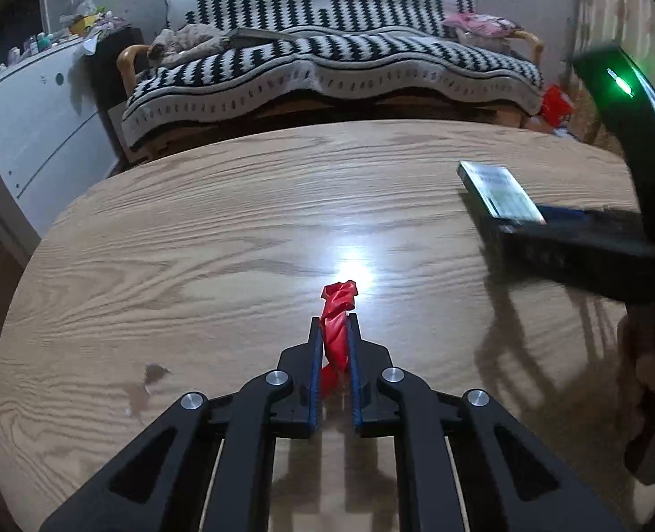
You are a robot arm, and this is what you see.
[request] Depth reading at the spot at 223,43?
(A) 86.2 in (B) 27.3 in (C) 48.6 in
[reply] (B)
[request] From this vantage point, how far off is the spot at 520,391?
(A) 1.6 in (B) 4.6 in (C) 2.7 in (D) 7.9 in
[reply] (B)
[request] Tell me if the spot at 316,200 is nearer to the camera than 20 in.
(A) No (B) Yes
[reply] (B)
[request] how much behind the spot at 449,358 is the spot at 101,265
(A) 0.4 in (B) 1.2 in (C) 2.2 in (D) 0.7 in
[reply] (C)
[request] the camera and the spot at 487,294 less than 10 in apart?
(A) Yes (B) No
[reply] (A)
[request] What's the distance to the spot at 466,113 from the camera position?
(A) 31.6 in (B) 18.1 in
[reply] (A)
